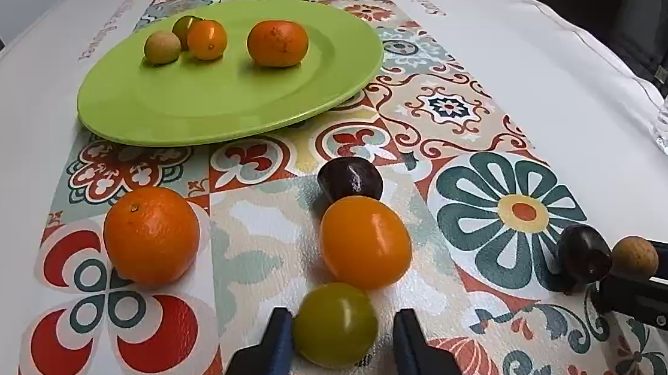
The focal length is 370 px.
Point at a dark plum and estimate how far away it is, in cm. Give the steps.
Position in the image: (350, 177)
Edges: (317, 179), (381, 177)
Span in pixels = sqrt((381 - 317)^2 + (179 - 177)^2) = 64 px
True span: about 2.7 cm
Depth = focal length * true span / span in pixels = 370 * 2.7 / 64 = 15.6 cm
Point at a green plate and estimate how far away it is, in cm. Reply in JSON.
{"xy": [226, 106], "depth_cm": 20.2}
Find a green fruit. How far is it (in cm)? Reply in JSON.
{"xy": [335, 325], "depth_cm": 10.9}
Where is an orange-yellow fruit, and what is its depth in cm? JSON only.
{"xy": [364, 242], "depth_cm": 12.3}
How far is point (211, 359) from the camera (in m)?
0.119
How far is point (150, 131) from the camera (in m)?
0.167
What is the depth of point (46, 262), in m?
0.136
